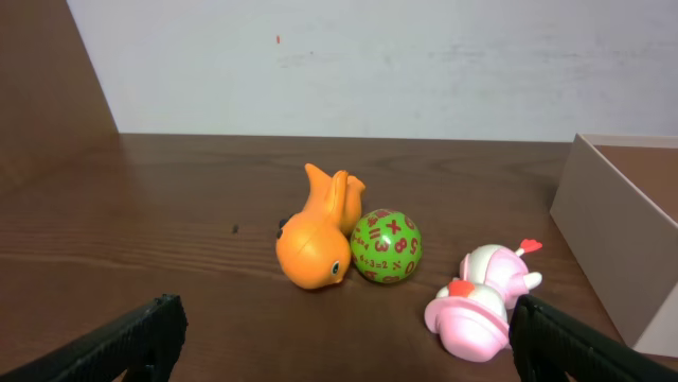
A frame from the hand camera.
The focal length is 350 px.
### Seen from the wrist camera, if the arm fetches the pink-and-white toy at (464, 314) and brings it back to the gripper's starting point, is the trip out a move to the left?
no

### If this photo were rotated 180 degrees, would the pink-and-white toy at (464, 314) end up right of centre?
no

